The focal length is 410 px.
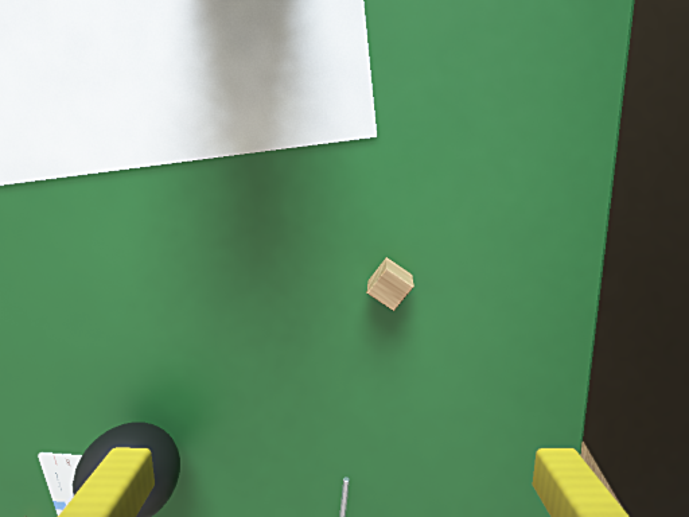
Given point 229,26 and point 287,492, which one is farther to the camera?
point 287,492

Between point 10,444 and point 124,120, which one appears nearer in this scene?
point 124,120

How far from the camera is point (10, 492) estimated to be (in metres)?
0.314

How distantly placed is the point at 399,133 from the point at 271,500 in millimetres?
260

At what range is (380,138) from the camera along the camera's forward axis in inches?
7.96

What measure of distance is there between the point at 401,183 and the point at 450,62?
5.8 cm

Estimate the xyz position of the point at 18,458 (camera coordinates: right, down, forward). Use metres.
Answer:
(-0.237, 0.145, 0.301)

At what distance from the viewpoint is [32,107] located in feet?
0.694

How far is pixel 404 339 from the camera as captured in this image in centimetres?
23.9

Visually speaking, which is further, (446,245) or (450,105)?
(446,245)

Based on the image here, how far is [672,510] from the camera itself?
1.309ft

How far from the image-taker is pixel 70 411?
281 millimetres

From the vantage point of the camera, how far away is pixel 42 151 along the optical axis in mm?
219

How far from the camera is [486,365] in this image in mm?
240

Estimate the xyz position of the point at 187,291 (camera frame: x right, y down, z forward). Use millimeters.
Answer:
(-91, 19, 241)

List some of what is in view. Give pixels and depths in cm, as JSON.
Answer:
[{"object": "ball", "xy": [136, 438], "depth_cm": 24.5}, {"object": "cube", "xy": [389, 284], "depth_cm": 20.9}]

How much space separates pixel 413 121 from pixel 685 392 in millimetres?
370

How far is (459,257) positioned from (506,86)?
85mm
